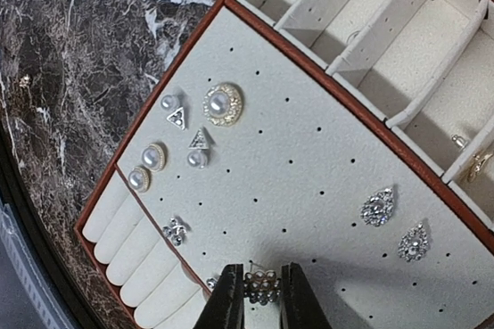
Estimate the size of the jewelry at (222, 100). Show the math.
Real size ≈ 1.5 cm
Edge pixels: (222, 83), (222, 126)
Size in the image = 126 − 83 = 43 px
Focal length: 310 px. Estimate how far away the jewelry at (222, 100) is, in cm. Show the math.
Depth = focal length × real size / size in the image = 310 × 1.5 / 43 = 10.8 cm
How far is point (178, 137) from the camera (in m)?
0.117
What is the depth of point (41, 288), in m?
0.215
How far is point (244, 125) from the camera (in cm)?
10.5
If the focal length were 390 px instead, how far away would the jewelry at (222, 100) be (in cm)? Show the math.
Depth = focal length × real size / size in the image = 390 × 1.5 / 43 = 13.6 cm
